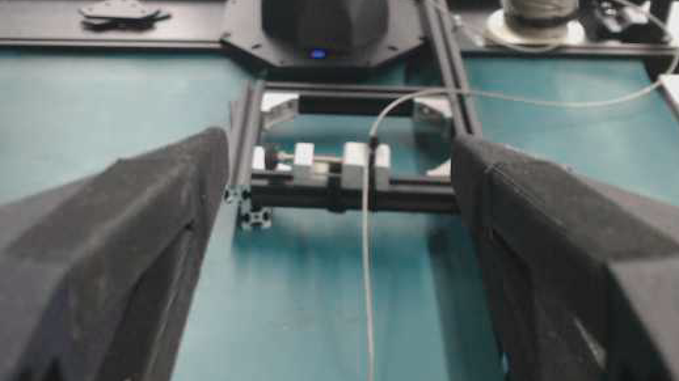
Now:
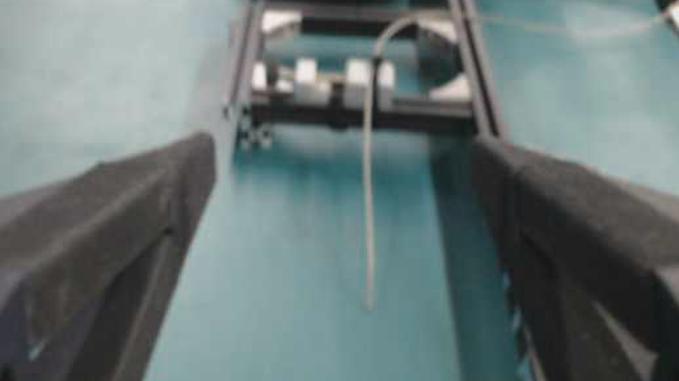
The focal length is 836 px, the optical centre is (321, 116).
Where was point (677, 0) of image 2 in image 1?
[667, 68]
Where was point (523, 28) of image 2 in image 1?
[516, 100]
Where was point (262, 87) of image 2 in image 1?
[262, 169]
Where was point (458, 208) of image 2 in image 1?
[456, 288]
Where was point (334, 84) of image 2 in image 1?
[332, 165]
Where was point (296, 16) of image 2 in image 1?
[295, 94]
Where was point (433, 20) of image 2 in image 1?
[428, 95]
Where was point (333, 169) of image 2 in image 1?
[333, 250]
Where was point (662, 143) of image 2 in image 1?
hidden
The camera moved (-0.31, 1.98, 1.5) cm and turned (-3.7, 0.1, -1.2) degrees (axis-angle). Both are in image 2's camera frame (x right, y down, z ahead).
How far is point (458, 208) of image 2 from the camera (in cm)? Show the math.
Same point in image 1: (456, 288)
Lens distortion: small
With the camera's turn undone = (456, 288) rotated by (3.7, -0.1, 1.2) degrees = (450, 235)
Parallax in y = 235 - 208 = 27 px
Pixels from centre = 235 - 116 = 119 px
Depth = (focal length * move down - pixels from centre * move ahead) / parallax = (836 * 1.98 - 119 * 1.5) / 27 = (1655.28 - 178.5) / 27 = 1476.78 / 27 = 54.7 cm
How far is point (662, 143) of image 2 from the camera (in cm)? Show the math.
Same point in image 1: hidden, so can't triangulate
Estimated depth ≈ 60.8 cm
